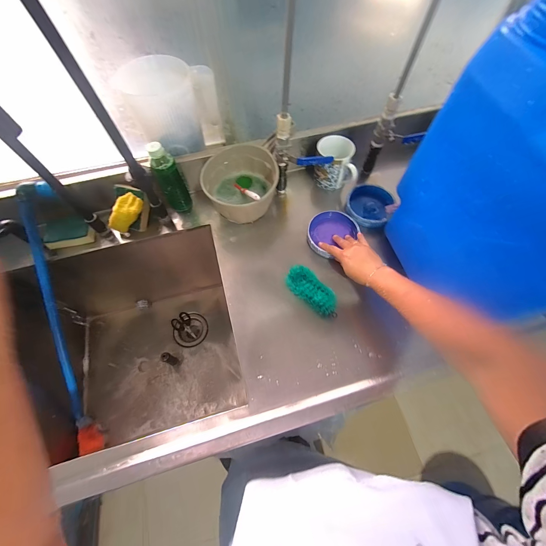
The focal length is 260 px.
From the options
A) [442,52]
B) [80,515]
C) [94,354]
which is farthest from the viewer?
[80,515]

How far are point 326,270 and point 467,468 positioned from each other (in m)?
1.190

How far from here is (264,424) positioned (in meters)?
0.470

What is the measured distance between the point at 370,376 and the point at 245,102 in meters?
0.686

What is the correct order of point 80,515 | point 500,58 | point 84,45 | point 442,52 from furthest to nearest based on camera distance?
point 80,515
point 442,52
point 84,45
point 500,58

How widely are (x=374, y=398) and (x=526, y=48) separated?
20.67 inches

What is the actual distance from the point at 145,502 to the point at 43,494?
124.7 centimetres

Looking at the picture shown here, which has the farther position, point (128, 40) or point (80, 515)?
point (80, 515)

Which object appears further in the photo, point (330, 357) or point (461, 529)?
point (330, 357)

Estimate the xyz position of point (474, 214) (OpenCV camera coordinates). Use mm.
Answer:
(288, -83, 375)

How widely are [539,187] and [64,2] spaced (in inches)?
30.51

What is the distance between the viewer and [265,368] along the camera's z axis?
0.517 meters

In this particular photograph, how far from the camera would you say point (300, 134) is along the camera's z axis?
668 mm

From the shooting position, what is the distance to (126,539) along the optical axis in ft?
3.494

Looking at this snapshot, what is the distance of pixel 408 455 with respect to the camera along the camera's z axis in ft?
3.907

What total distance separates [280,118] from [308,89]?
0.241 m

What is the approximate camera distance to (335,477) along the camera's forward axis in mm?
374

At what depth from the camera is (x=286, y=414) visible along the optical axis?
1.556 feet

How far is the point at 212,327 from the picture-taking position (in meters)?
0.929

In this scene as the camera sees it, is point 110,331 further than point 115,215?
Yes

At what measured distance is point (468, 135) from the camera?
35.4cm

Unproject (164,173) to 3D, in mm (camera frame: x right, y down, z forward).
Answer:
(-242, -222, 584)

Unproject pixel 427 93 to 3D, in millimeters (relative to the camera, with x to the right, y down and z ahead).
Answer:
(444, -514, 750)
